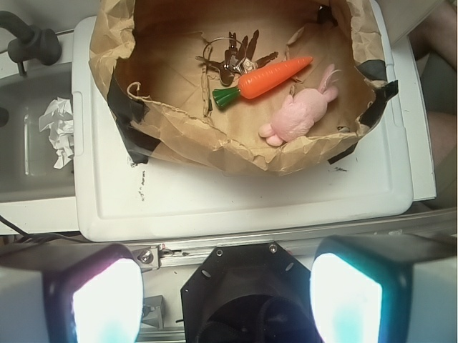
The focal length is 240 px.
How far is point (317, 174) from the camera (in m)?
0.278
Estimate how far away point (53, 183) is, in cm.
31.3
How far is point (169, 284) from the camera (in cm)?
27.7
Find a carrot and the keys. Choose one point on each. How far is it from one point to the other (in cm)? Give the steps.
Carrot: at (268, 76), depth ≈ 26.8 cm
Keys: at (233, 55), depth ≈ 29.0 cm
Difference in the image plane ≈ 5.3 cm
Depth difference = 29.0 − 26.8 = 2.2 cm
Distance = √(difference in the image plane² + depth difference²) = √(5.3² + 2.2²) = 5.7 cm
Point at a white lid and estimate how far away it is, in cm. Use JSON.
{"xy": [215, 206], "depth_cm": 28.0}
